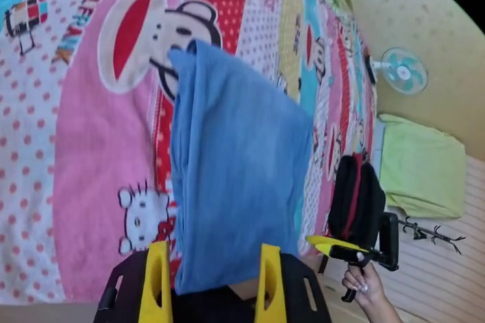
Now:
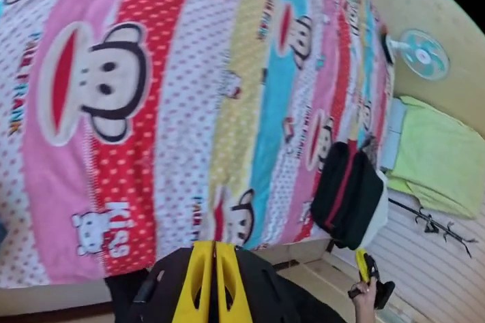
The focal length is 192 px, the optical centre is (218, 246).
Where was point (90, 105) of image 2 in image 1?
[159, 62]
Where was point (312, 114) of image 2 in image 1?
[329, 127]
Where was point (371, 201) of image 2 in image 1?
[380, 207]
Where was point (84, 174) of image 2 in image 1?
[147, 135]
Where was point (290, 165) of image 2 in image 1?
[316, 174]
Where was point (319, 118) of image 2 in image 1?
[333, 131]
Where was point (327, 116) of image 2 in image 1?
[338, 130]
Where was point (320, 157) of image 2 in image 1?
[335, 168]
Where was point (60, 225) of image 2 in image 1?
[99, 202]
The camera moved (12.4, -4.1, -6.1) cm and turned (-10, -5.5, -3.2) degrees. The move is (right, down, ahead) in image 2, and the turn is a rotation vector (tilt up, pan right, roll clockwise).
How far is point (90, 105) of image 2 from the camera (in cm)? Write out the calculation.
In image 1: (159, 62)
Lens distortion: too large to triangulate
Depth by eye ≈ 16.6 cm
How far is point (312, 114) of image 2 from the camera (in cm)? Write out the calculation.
In image 1: (329, 127)
Lens distortion: too large to triangulate
Depth by eye ≈ 38.7 cm
